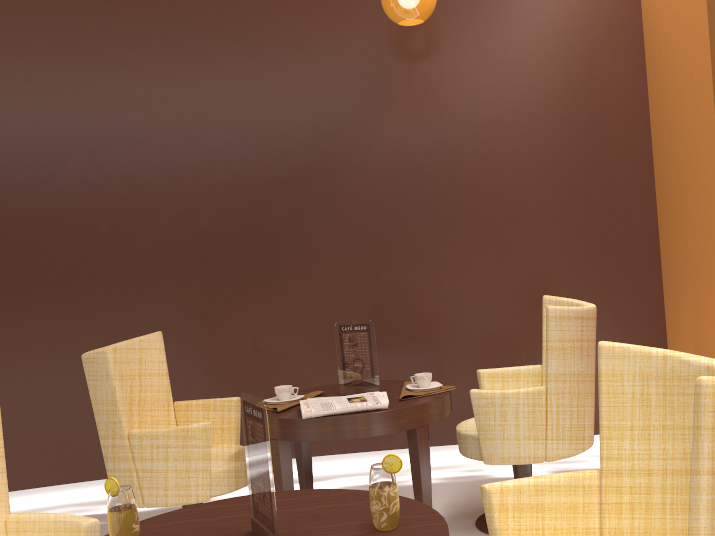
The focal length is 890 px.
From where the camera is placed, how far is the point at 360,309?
5.34m

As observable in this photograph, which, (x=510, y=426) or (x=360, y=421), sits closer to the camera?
(x=360, y=421)

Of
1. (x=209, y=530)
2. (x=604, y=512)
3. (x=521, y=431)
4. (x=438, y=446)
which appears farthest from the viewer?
(x=438, y=446)

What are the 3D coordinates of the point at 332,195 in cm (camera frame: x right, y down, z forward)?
(-15, -43, 534)

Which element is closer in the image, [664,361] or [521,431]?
[664,361]

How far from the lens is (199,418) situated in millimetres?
4259

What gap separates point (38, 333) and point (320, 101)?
2138 millimetres

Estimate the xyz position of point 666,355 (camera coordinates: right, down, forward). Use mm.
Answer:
(781, 221, 2197)

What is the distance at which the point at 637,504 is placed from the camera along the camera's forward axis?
88.2 inches

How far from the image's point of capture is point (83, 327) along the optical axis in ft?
17.5

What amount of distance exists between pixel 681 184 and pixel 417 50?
1.78m

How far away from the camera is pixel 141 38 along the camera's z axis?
5.33m

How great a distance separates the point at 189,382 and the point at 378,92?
2069 mm

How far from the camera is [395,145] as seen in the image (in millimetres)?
5300

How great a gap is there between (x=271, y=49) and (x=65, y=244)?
1.67m

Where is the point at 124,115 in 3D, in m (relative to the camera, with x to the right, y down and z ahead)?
(-1.37, -0.90, 5.33)

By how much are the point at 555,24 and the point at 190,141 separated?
2.26 meters

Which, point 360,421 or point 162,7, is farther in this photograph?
point 162,7

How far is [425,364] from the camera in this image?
5.32m

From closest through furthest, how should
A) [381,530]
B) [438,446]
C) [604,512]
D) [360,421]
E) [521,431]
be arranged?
1. [381,530]
2. [604,512]
3. [360,421]
4. [521,431]
5. [438,446]

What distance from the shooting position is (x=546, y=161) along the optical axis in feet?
17.0

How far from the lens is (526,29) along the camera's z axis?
5.19m

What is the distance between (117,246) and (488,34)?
8.28 ft
